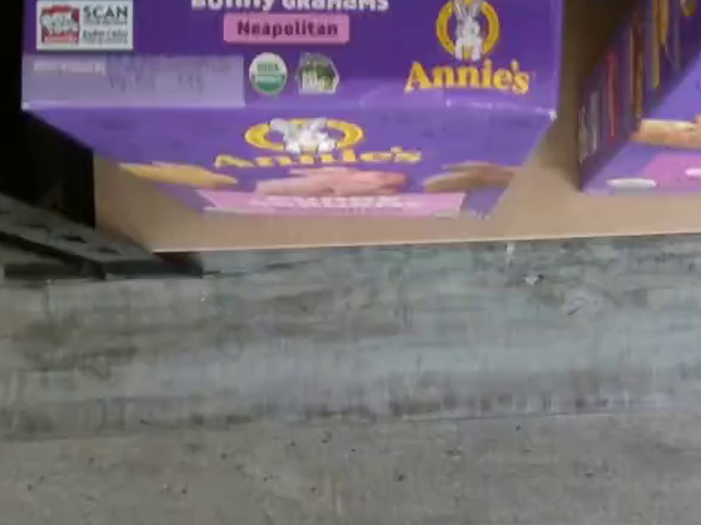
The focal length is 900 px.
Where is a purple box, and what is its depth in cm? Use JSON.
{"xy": [316, 84], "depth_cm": 22.7}
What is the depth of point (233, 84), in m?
0.228
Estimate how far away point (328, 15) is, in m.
0.227
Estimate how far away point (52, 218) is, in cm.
32.6
